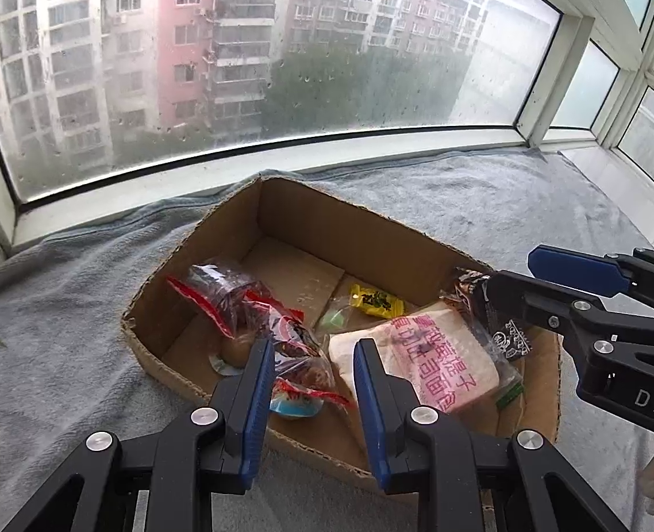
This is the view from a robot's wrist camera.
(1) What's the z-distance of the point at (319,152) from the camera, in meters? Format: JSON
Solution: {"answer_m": 0.390}
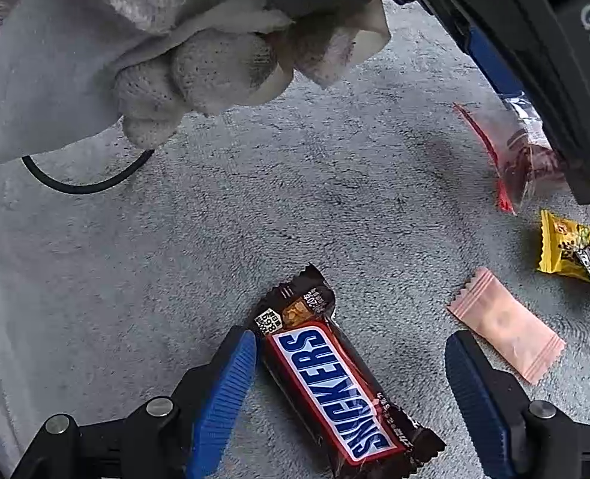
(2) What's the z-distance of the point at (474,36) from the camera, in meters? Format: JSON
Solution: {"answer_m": 0.116}
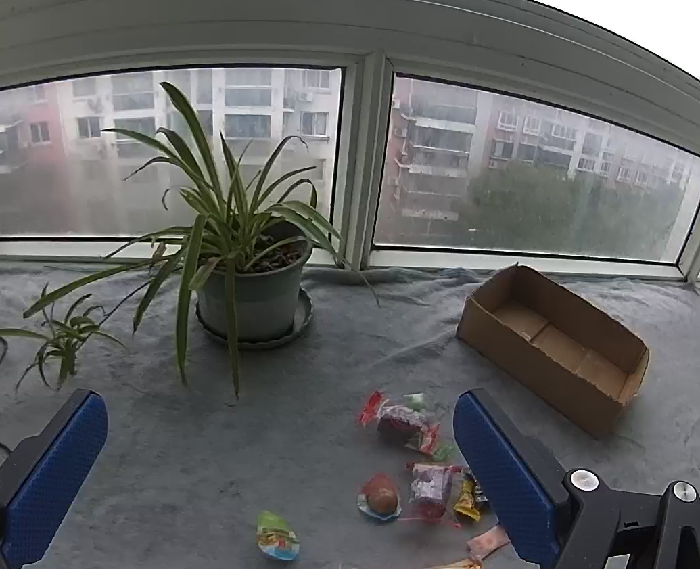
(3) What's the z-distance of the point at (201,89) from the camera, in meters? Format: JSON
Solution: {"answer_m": 0.501}
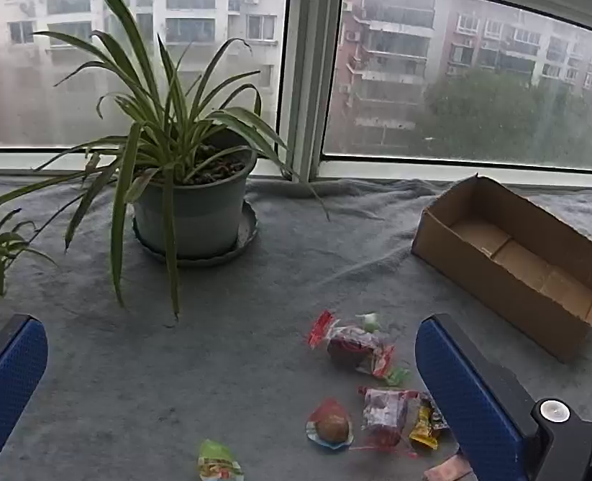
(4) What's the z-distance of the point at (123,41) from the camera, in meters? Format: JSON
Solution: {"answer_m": 0.510}
